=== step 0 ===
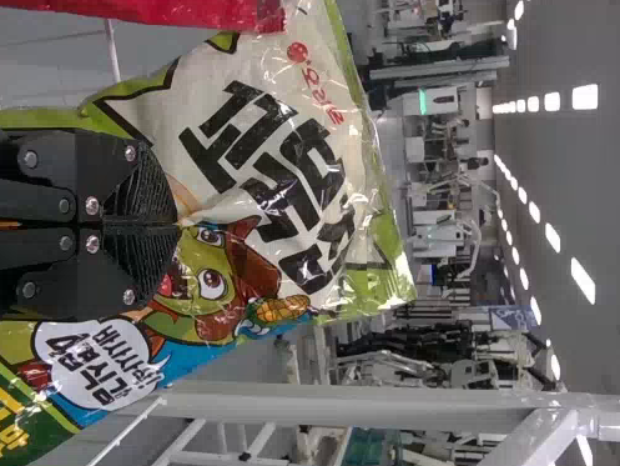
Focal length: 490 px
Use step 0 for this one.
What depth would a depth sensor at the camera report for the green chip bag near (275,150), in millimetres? 219 millimetres
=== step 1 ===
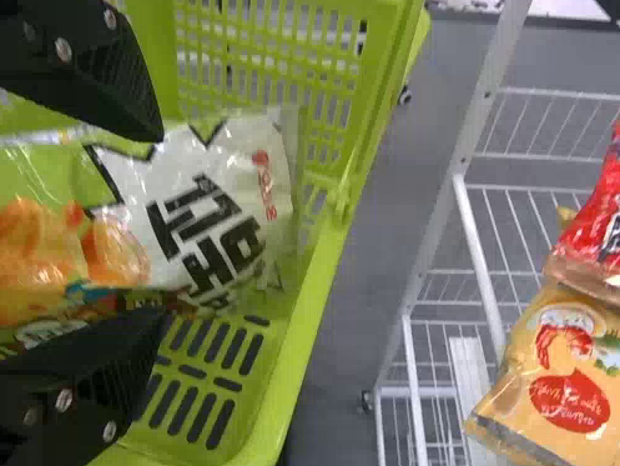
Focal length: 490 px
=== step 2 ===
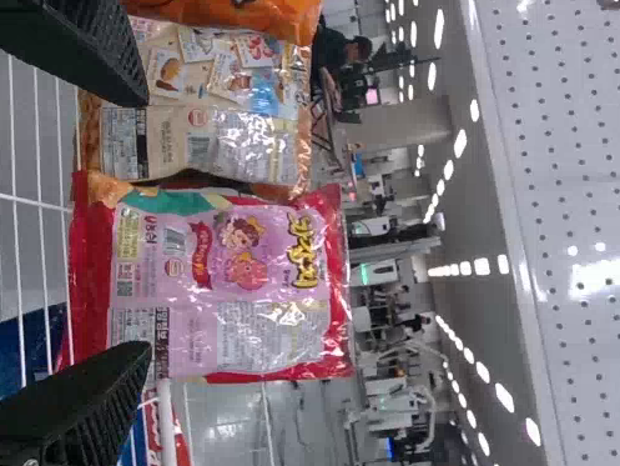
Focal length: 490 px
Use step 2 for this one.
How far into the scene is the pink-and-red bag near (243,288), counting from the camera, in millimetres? 395 millimetres
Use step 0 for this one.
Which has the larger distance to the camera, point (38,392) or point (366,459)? point (366,459)
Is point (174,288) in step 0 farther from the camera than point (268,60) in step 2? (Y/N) N
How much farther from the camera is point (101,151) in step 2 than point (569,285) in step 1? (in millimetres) 77 millimetres
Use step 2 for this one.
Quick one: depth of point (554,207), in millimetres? 435 millimetres
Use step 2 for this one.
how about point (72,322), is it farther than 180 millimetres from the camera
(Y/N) Y
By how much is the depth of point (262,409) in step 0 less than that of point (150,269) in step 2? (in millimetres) 106 millimetres
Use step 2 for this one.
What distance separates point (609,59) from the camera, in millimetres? 439 millimetres
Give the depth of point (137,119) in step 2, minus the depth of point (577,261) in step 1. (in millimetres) 79 millimetres
